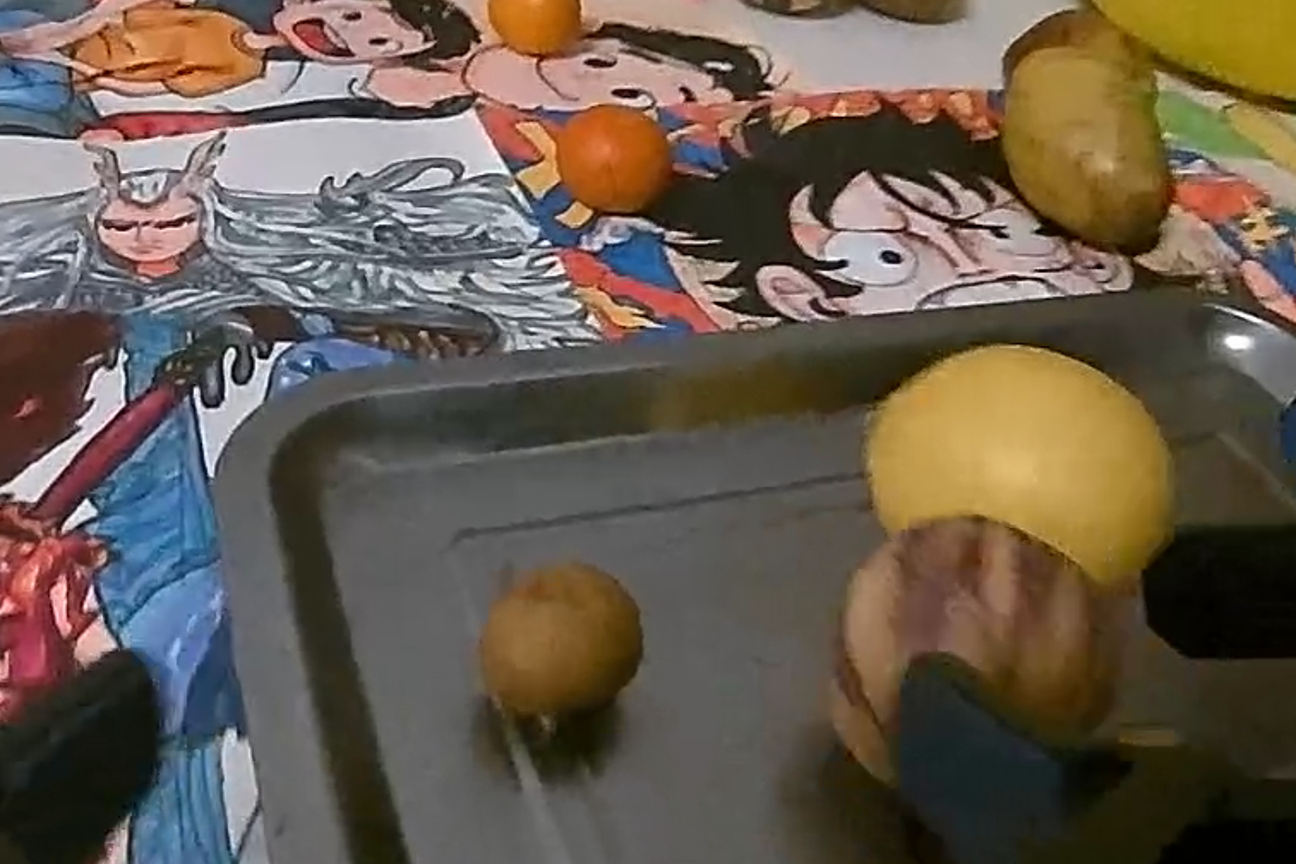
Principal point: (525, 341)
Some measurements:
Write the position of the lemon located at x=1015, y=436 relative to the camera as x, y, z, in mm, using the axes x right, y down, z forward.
89, 14, 221
